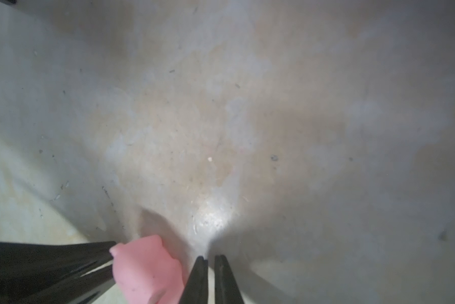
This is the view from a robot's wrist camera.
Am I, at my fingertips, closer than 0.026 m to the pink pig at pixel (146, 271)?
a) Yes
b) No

b) No

